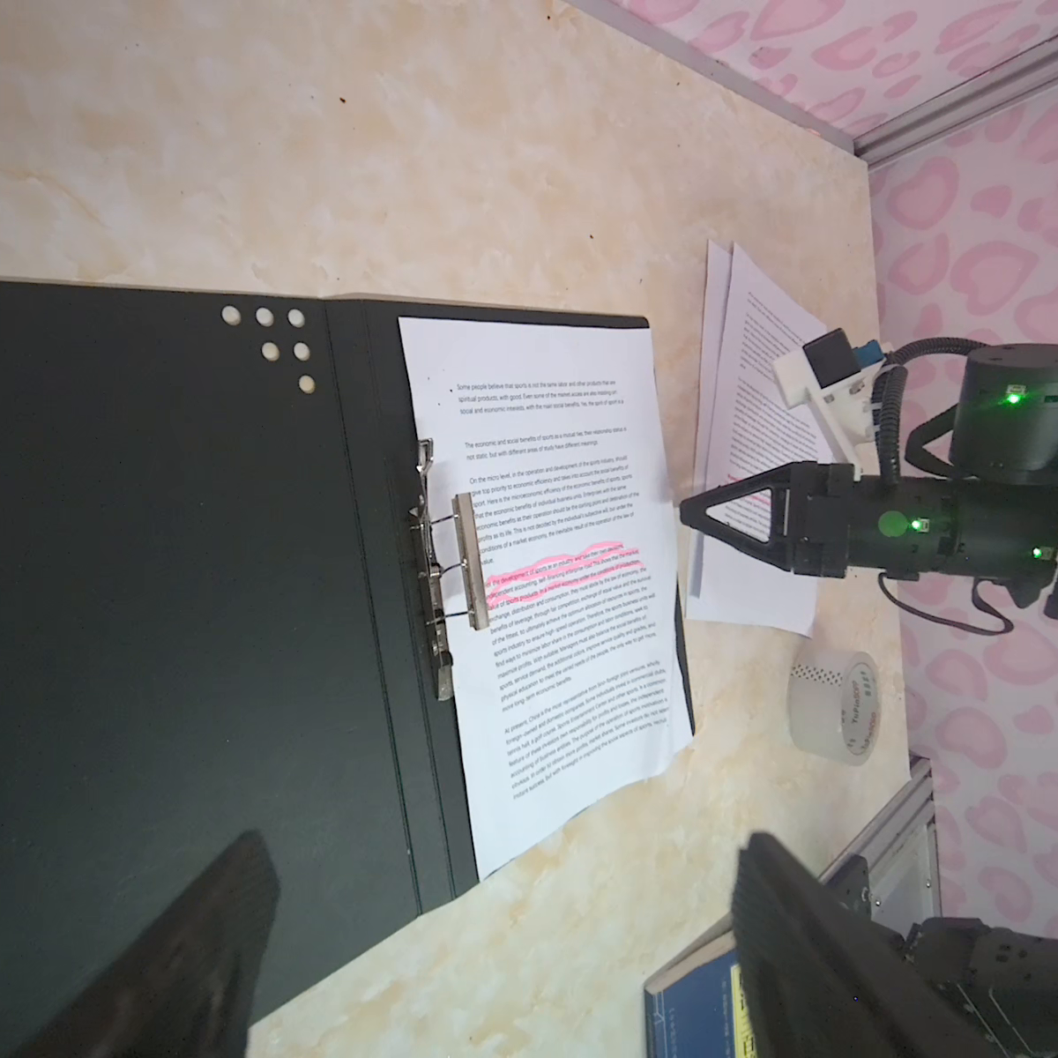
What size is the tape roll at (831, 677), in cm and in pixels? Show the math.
Actual size ≈ 9.3 cm
Opposite edges: (822, 755), (845, 650)
Apparent size = √((845 − 822)² + (755 − 650)²) = 107 px
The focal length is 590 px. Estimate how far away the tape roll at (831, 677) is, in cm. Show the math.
Distance from the camera = focal length × actual size ÷ apparent size = 590 × 9.3 ÷ 107 = 51.3 cm
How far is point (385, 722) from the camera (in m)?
0.310
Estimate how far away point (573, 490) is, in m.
0.395
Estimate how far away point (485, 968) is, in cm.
34.7
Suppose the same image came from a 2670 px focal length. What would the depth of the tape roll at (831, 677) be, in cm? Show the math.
Distance from the camera = focal length × actual size ÷ apparent size = 2670 × 9.3 ÷ 107 = 232.1 cm
